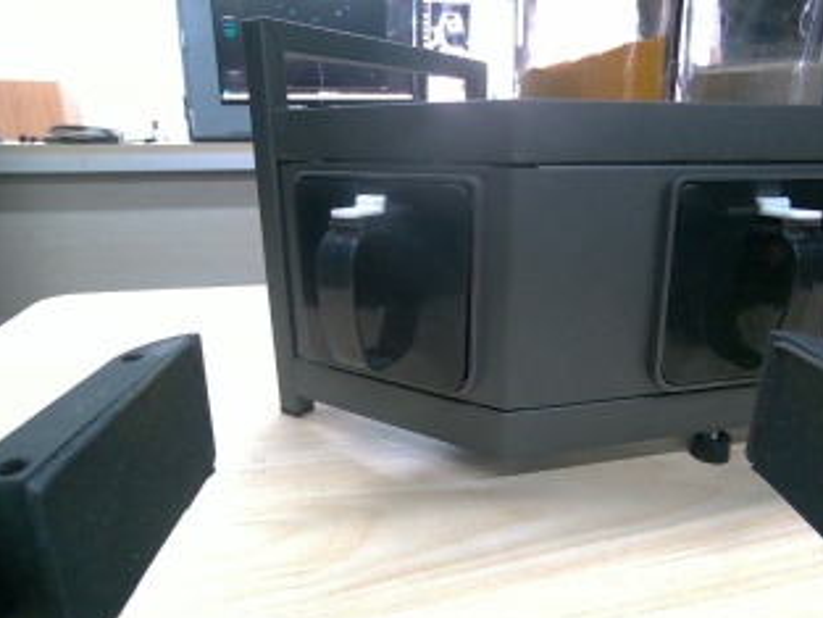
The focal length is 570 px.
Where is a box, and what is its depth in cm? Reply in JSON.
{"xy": [577, 264], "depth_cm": 19.4}
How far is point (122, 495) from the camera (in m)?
0.070
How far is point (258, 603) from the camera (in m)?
0.159
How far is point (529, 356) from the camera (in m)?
0.200
